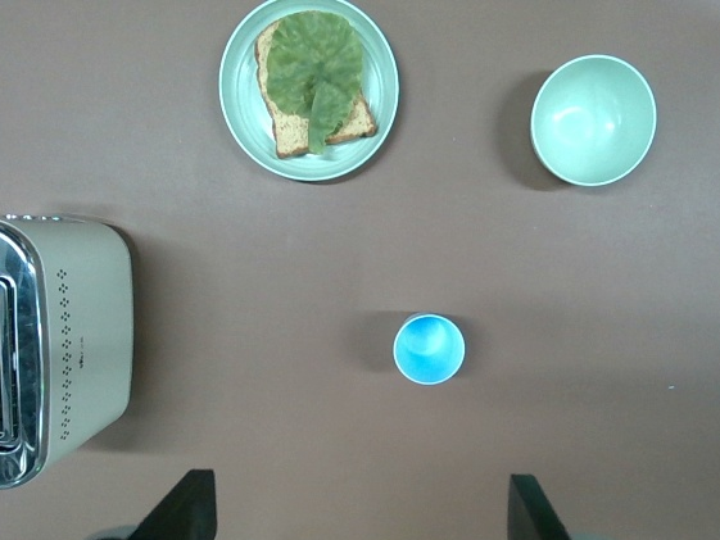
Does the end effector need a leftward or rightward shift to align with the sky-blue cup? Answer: right
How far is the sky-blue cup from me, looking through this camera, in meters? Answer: approx. 0.611 meters
